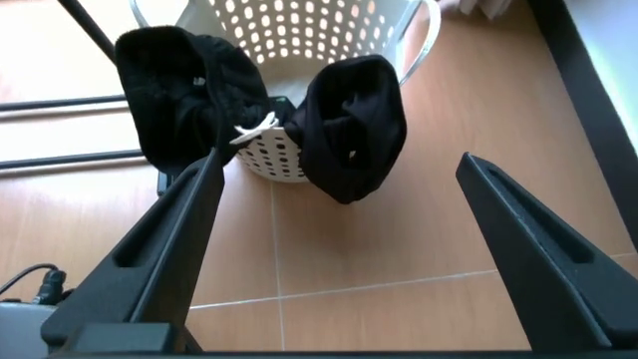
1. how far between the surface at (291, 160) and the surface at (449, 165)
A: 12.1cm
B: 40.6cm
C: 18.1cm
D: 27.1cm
B
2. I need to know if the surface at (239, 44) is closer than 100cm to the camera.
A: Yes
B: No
A
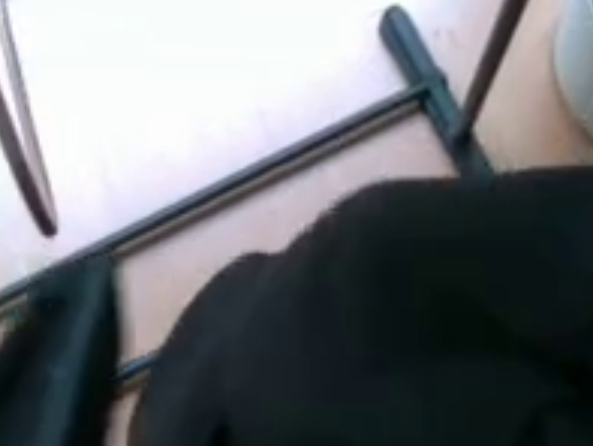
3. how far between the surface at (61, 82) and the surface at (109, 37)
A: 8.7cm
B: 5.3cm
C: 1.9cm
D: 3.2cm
A
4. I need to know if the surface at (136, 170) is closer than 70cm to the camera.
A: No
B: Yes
A
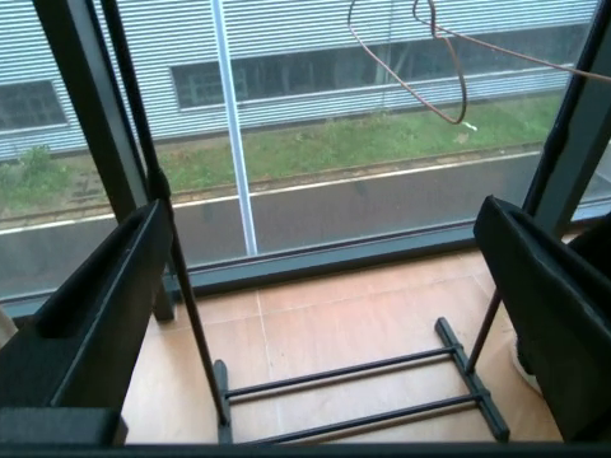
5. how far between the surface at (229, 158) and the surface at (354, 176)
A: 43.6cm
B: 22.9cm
A
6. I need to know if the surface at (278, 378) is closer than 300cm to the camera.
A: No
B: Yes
B
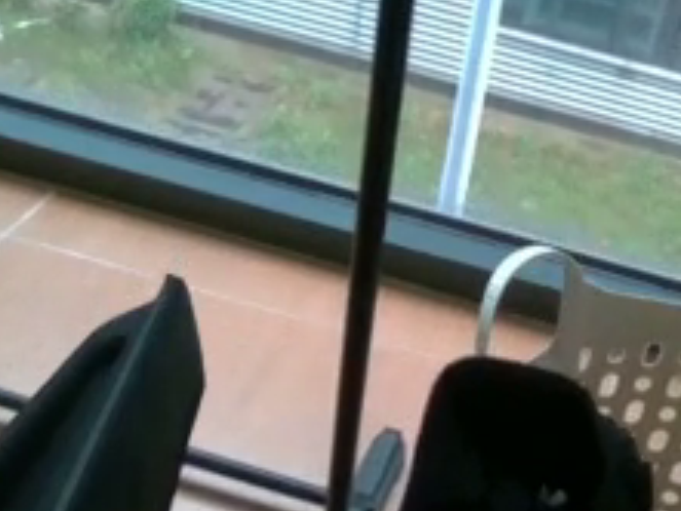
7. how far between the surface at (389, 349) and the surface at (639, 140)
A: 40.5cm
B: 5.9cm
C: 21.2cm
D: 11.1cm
A
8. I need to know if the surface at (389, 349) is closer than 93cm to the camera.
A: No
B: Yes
A
